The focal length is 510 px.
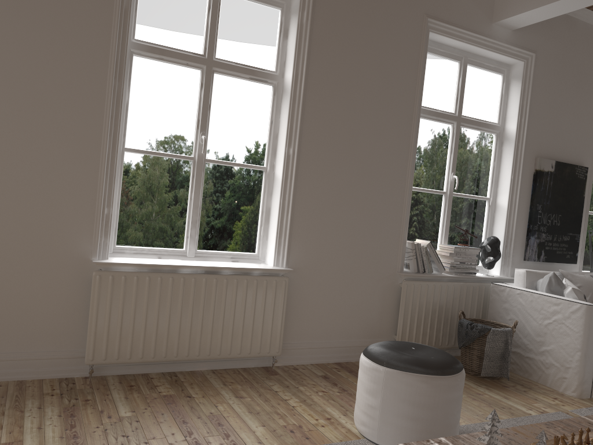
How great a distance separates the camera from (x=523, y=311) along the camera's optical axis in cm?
385

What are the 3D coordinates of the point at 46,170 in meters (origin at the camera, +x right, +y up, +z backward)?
(-1.35, 0.28, -2.78)

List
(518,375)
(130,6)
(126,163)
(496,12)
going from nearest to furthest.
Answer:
(130,6)
(126,163)
(518,375)
(496,12)

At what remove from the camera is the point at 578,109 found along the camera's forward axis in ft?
15.5

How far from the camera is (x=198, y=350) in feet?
10.3

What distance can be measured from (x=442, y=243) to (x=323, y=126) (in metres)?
1.56

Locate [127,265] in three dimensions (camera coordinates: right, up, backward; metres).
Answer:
(-0.97, -0.25, -2.94)

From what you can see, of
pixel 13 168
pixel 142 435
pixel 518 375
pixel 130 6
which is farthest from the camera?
pixel 518 375

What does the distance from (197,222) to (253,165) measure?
0.55 meters

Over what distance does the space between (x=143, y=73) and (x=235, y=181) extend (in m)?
0.88

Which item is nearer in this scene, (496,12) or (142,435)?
(142,435)

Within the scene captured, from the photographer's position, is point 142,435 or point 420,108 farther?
point 420,108

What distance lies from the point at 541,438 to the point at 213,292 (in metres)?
2.01

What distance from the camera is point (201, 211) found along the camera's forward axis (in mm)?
3394

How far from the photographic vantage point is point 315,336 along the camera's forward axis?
3.62m

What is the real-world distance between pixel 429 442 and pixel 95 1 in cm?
274

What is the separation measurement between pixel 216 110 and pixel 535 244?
302 cm

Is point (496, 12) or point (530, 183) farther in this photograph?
point (530, 183)

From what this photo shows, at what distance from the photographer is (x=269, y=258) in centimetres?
353

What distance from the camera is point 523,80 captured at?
14.5 ft

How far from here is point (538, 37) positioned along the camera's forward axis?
14.5 feet

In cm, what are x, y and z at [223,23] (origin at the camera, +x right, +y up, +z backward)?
(-48, 131, -337)

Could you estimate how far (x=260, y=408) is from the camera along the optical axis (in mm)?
2729
